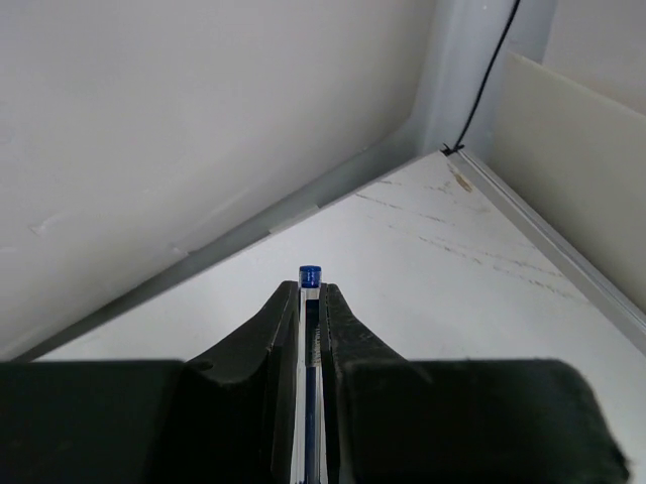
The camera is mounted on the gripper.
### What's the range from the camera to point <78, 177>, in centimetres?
32 centimetres

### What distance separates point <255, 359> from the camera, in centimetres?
8 centimetres

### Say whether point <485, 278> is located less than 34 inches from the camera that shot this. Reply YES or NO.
YES

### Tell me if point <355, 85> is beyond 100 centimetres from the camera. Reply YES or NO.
NO

